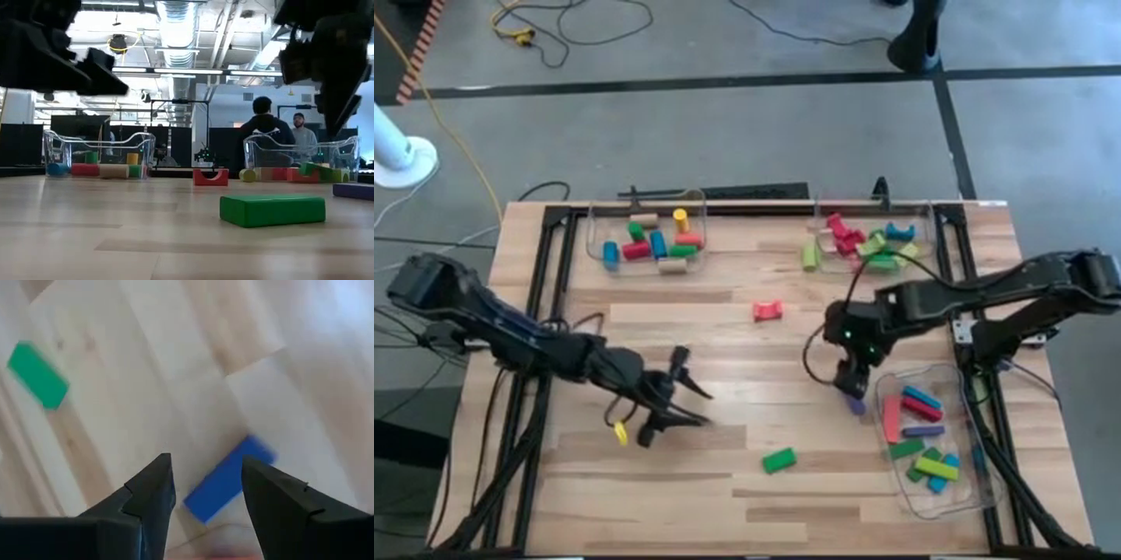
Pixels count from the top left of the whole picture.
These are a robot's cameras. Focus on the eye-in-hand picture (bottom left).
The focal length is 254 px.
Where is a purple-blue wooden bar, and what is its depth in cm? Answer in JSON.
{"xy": [227, 478], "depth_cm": 18.2}
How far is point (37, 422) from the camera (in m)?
0.26
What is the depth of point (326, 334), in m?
0.15
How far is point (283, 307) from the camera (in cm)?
16.0
